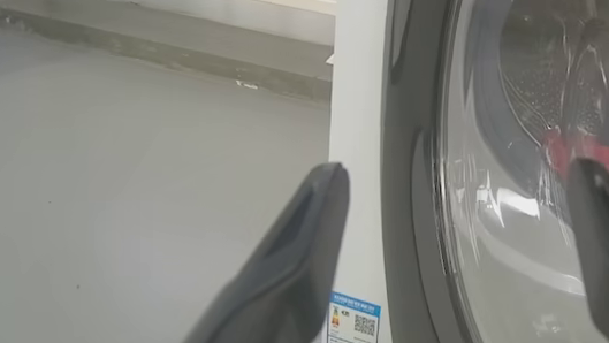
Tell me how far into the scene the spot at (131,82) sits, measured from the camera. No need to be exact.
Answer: I'd say 64 inches.
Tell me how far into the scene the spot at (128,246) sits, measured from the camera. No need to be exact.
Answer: I'd say 40 inches.
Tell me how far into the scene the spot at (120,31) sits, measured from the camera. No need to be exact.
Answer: I'd say 65 inches.
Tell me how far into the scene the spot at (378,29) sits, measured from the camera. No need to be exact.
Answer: I'd say 20 inches.
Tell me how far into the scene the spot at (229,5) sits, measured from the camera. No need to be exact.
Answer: I'd say 65 inches.
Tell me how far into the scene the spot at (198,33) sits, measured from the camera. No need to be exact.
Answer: I'd say 65 inches.
